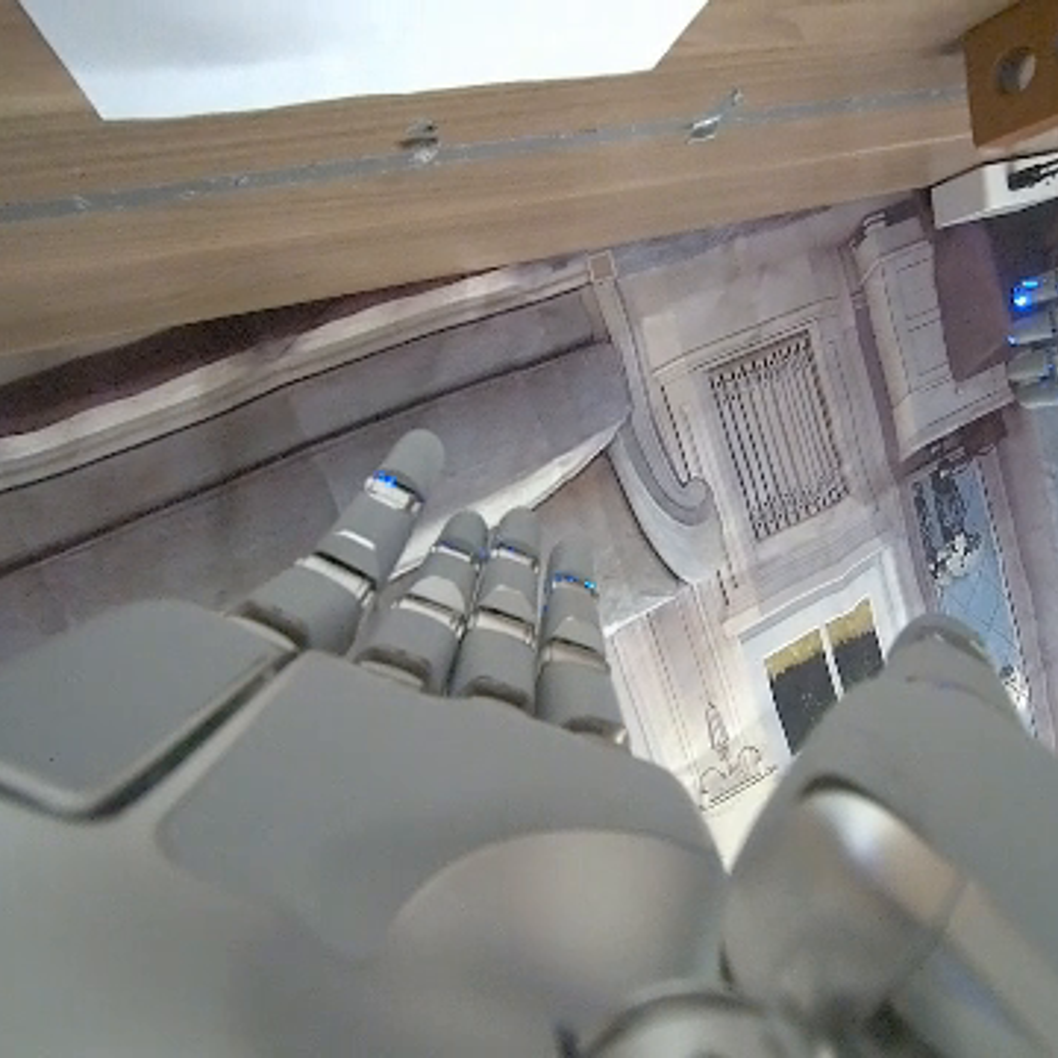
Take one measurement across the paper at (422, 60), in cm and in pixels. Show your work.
Actual size ≈ 21.5 cm
Opposite edges: (60, 60), (659, 60)
Apparent size = 659 - 60 = 599 px
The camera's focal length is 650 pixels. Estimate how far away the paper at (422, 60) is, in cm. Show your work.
Depth = focal length × actual size / apparent size = 650 × 21.5 / 599 = 23.3 cm
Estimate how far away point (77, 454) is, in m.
0.506
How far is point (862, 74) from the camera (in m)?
0.366
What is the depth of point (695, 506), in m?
0.702
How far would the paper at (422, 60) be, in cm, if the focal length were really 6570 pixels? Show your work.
Depth = focal length × actual size / apparent size = 6570 × 21.5 / 599 = 235.8 cm
